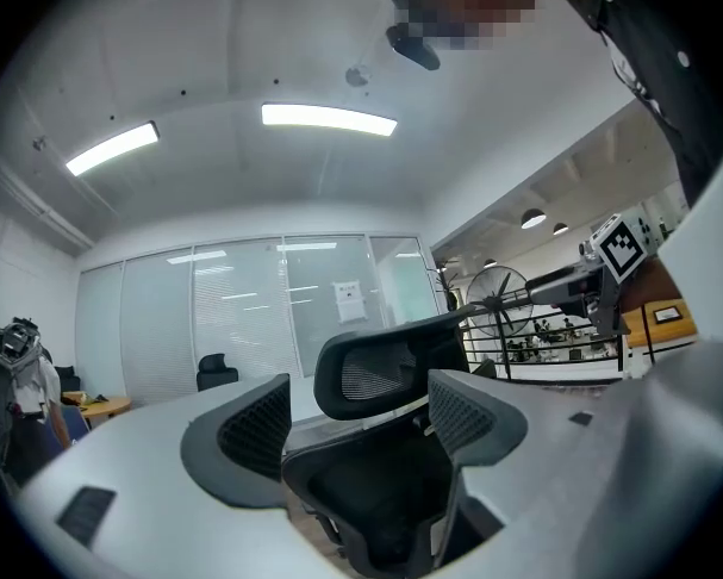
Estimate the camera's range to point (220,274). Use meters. It's about 1.533 meters away.
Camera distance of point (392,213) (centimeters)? Roughly 244.4 centimeters from the viewpoint.
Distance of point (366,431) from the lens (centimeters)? Depth: 20.4 centimeters.
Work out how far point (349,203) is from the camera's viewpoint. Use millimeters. Somewhere near 2232 millimeters.
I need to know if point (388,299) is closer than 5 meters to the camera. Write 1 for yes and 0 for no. 1
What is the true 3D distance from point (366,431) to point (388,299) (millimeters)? Straight line: 1986 millimeters.
